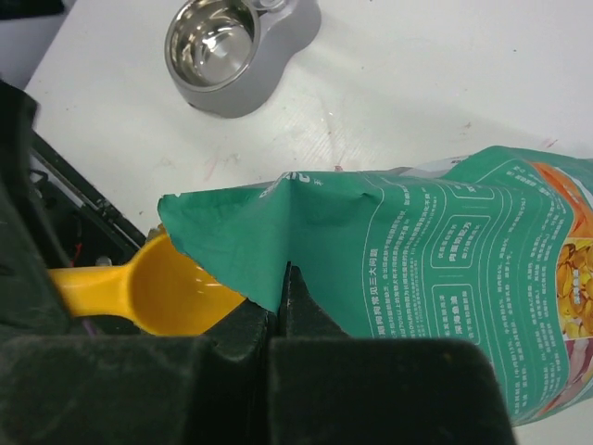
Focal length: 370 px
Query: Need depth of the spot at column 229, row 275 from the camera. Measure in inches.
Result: about 4.7 in
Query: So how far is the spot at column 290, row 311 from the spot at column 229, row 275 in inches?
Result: about 1.2 in
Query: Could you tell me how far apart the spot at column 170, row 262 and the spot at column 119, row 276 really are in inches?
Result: about 1.0 in
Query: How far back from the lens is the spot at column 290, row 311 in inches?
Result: about 3.8 in
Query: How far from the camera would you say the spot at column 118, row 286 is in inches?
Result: about 6.7 in
